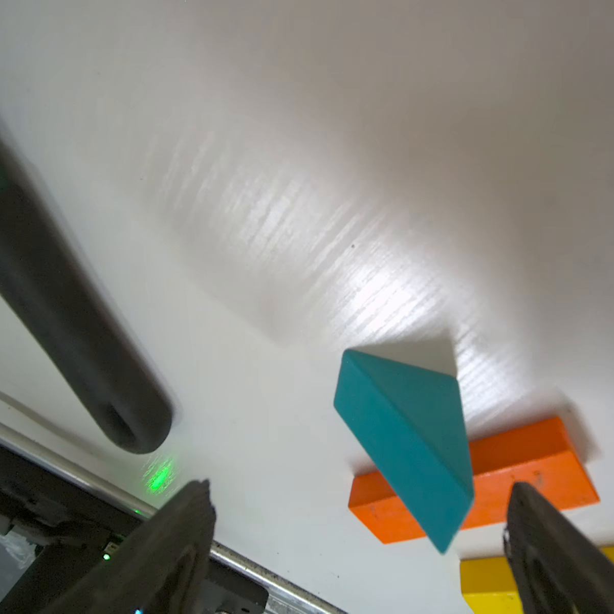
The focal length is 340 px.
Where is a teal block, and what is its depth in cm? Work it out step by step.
Position in the image: (398, 403)
Edge pixels: (375, 465), (461, 404)
Size in pixels = √((461 − 375)² + (465 − 404)²) = 105 px
Real size ≈ 3.3 cm
Depth = focal length × real size ÷ size in pixels = 340 × 3.3 ÷ 105 = 10.7 cm
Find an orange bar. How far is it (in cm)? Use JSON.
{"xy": [531, 455], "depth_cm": 11.4}
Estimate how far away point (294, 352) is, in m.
0.12
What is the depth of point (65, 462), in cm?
18.9
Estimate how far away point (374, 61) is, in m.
0.08
